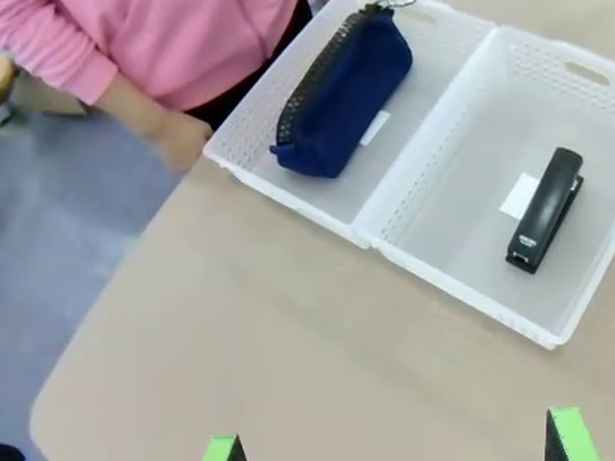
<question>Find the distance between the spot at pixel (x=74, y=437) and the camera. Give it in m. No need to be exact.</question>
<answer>0.59 m.</answer>
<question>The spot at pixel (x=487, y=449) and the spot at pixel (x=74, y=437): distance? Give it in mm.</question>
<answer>479 mm.</answer>
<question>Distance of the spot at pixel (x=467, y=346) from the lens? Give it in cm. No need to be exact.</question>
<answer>49 cm.</answer>
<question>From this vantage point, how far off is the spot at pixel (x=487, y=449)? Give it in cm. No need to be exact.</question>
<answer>44 cm.</answer>
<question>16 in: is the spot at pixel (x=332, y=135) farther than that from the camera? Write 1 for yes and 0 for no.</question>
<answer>1</answer>
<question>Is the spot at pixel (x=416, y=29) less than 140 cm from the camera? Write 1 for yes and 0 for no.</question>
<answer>1</answer>
